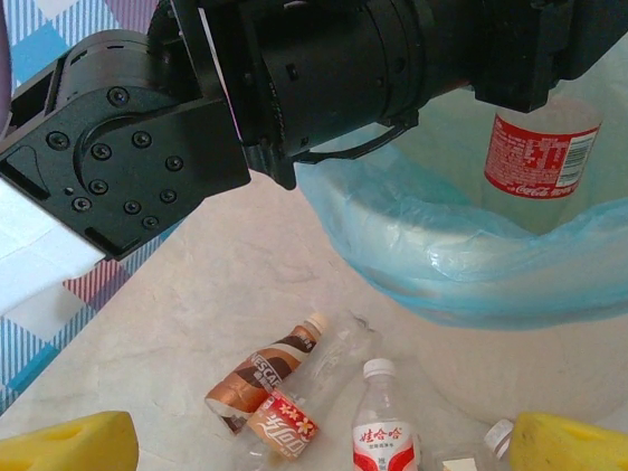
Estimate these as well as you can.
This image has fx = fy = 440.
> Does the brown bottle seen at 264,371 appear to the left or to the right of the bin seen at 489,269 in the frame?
left
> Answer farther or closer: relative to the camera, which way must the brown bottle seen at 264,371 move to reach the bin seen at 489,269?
closer
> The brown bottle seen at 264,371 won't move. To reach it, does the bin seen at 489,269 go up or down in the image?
down
